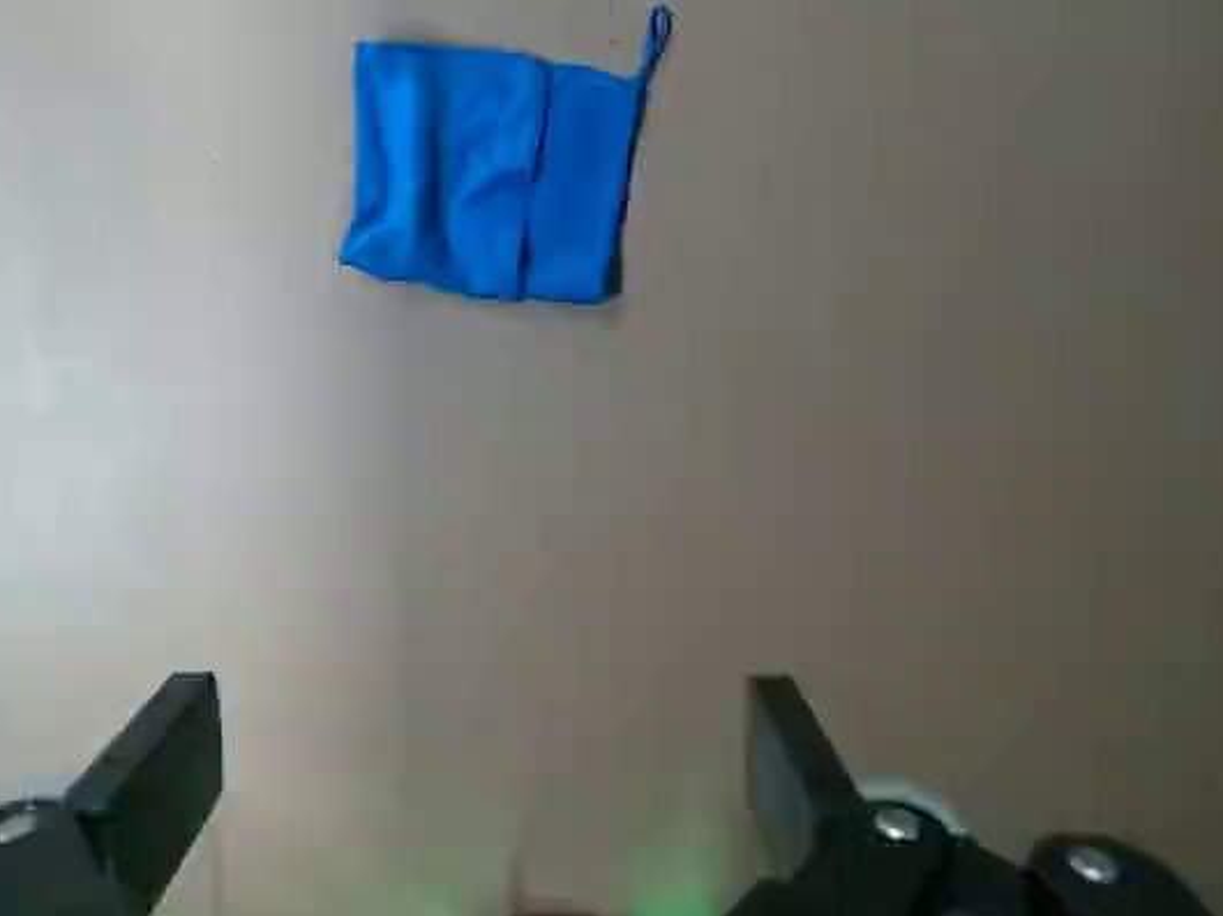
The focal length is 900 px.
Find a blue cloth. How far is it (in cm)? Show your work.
Pixel: (492, 153)
Endpoints: (359, 138), (631, 157)
Size in pixels = √((631 - 359)² + (157 - 138)²) = 273 px
True size ≈ 16.8 cm
Depth = focal length · true size / size in pixels = 900 · 16.8 / 273 = 55.4 cm
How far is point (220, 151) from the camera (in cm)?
56.4
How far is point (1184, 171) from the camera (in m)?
0.55
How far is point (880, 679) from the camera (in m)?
0.61
